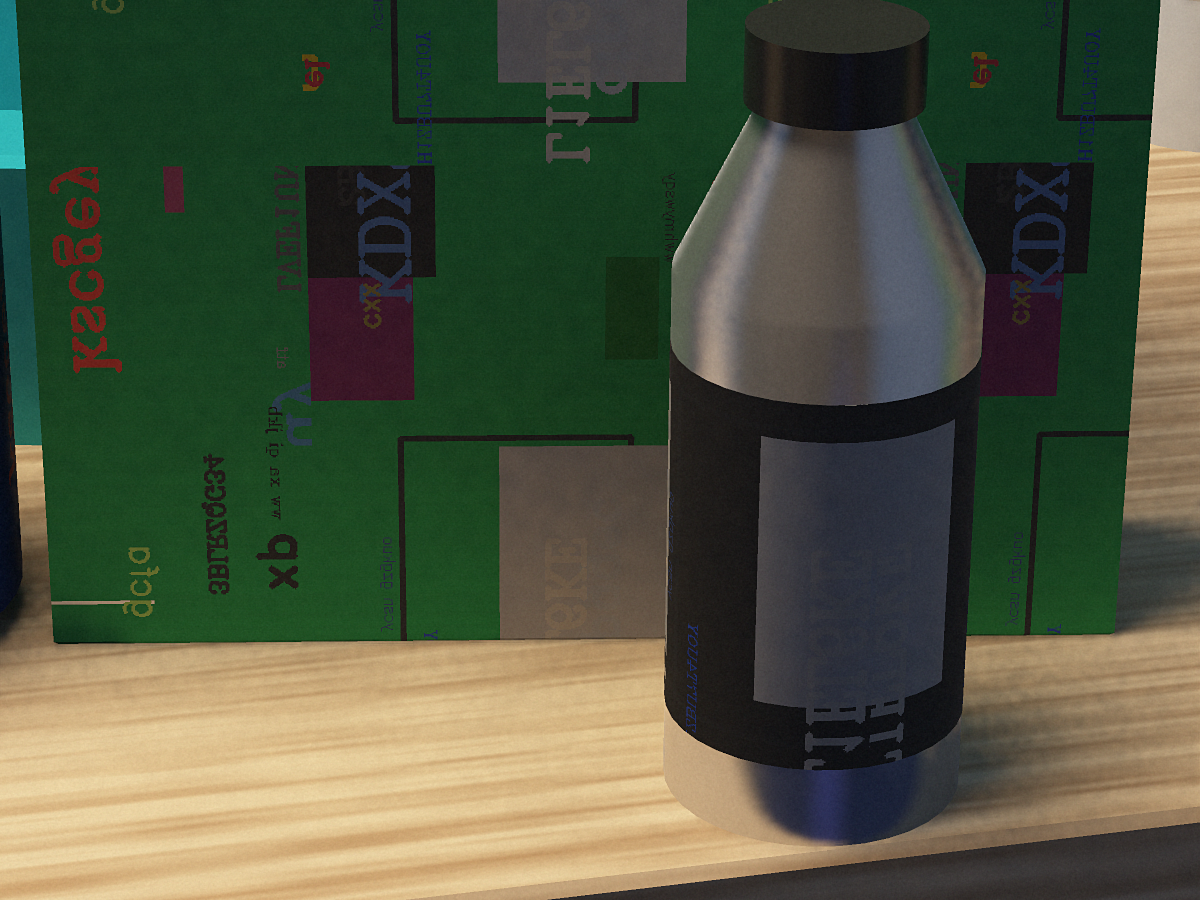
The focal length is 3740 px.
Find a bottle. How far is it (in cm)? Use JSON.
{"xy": [822, 446], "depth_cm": 61.0}
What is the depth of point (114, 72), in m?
0.659
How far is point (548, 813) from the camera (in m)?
0.650
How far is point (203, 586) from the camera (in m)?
0.702
